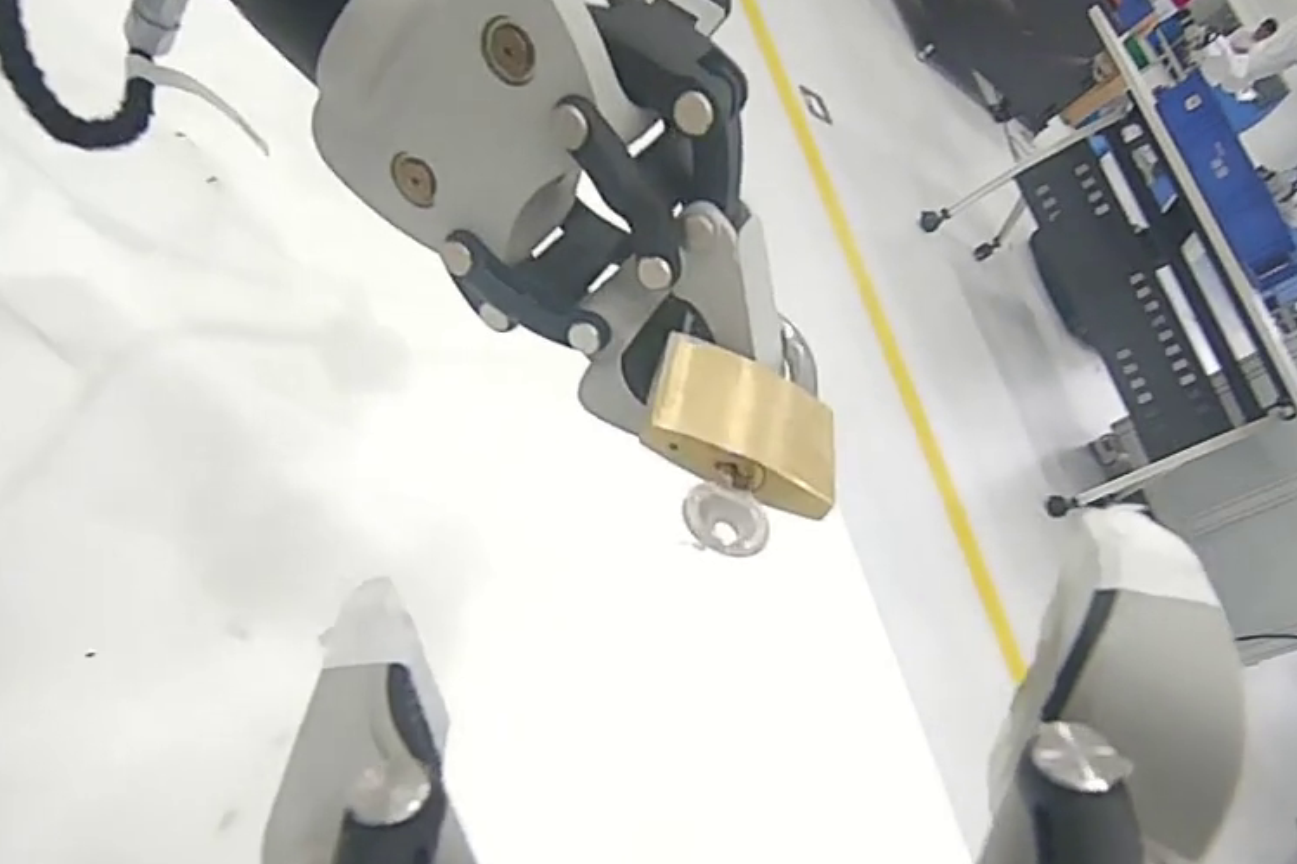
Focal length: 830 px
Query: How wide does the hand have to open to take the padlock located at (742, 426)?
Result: Something like 3.1 cm.
